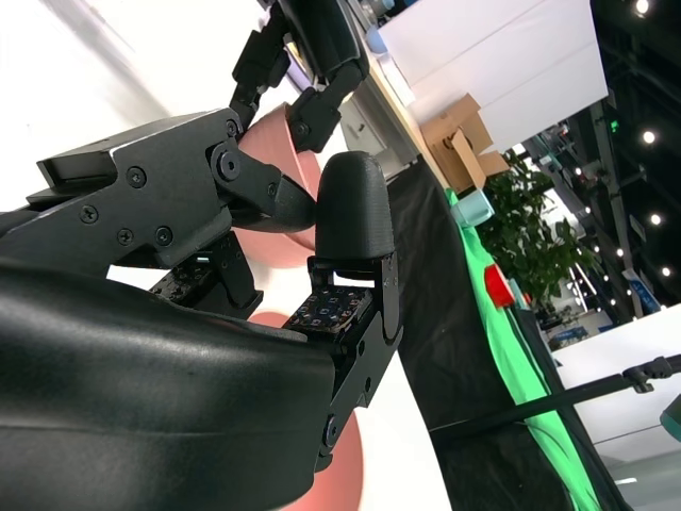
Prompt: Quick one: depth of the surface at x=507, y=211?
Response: 345 centimetres

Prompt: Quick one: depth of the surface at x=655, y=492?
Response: 201 centimetres

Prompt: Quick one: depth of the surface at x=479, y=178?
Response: 210 centimetres

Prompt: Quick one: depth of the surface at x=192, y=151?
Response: 9 centimetres

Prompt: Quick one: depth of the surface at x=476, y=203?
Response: 104 centimetres

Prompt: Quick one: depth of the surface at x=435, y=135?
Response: 206 centimetres

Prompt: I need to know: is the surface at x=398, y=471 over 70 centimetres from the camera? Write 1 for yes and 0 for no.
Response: 0

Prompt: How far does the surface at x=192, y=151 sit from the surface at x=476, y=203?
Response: 102 centimetres

